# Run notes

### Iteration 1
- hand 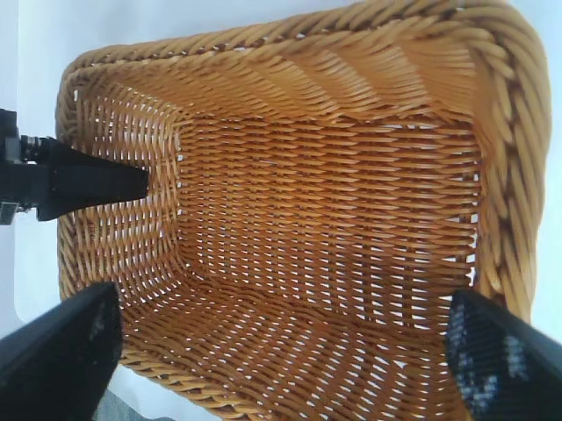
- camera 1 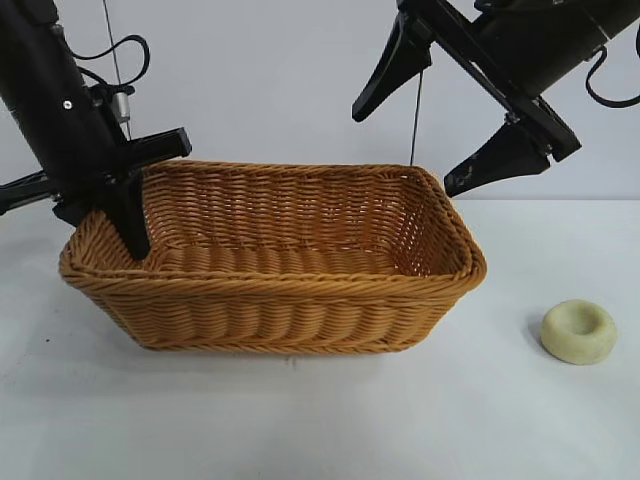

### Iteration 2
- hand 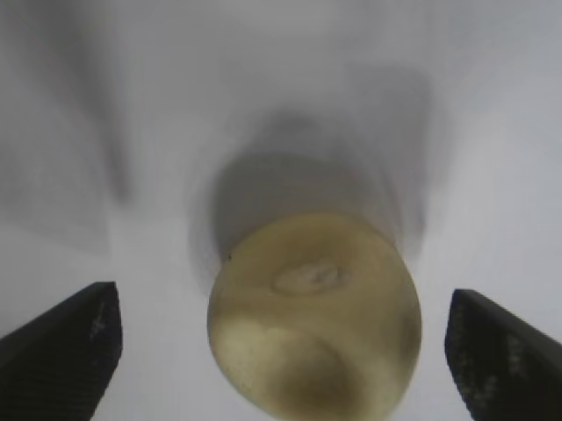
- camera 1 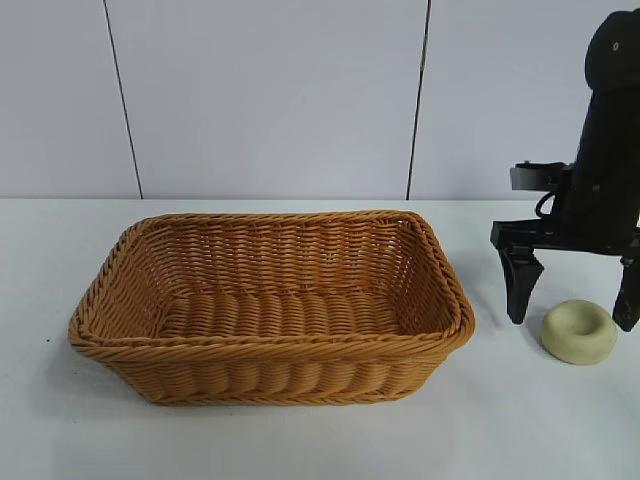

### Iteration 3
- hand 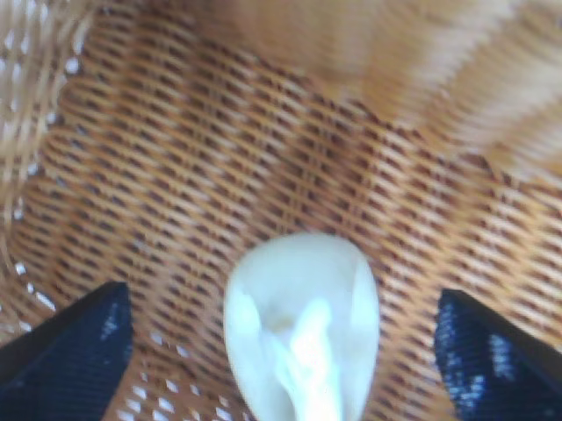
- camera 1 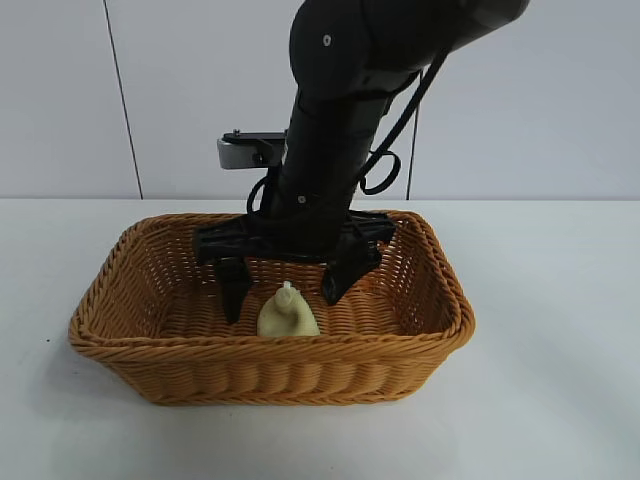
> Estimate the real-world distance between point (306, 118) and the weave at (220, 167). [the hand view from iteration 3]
3.6 cm.
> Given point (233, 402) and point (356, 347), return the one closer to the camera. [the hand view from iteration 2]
Point (356, 347).
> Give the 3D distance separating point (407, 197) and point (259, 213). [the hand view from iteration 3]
5.3 cm.
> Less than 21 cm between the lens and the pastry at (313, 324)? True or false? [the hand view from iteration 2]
True.
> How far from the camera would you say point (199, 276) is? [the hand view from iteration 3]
16.8 cm.
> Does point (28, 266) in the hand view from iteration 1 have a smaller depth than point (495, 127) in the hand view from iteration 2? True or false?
False.
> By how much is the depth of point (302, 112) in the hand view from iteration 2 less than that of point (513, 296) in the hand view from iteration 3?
3.0 cm.
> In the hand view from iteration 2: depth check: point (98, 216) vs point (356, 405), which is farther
Point (98, 216).
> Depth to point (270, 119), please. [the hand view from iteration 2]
12.7 cm.
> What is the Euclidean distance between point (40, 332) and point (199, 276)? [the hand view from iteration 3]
8.1 cm.
